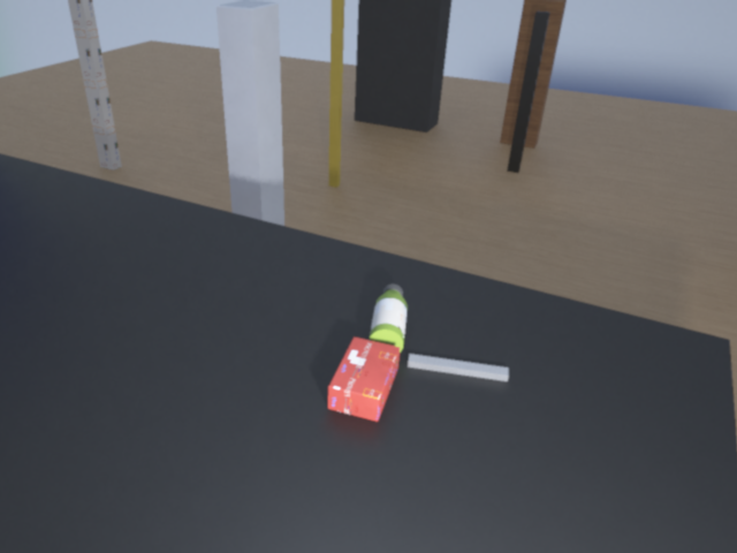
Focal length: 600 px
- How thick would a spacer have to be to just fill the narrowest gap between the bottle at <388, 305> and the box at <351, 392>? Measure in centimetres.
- 1.4 cm
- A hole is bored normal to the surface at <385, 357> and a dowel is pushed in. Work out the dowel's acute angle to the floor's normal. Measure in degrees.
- 0 deg
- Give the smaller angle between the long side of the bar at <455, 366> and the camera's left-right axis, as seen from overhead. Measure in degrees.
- 8 deg
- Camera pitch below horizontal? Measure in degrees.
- 32 deg
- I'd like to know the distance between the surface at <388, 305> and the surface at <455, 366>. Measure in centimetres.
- 12.9 cm
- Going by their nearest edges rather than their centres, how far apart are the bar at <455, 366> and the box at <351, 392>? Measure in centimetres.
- 1.5 cm
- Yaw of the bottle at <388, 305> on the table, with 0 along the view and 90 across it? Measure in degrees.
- 5 deg
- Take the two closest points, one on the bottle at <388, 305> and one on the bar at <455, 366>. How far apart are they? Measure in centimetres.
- 1.3 cm
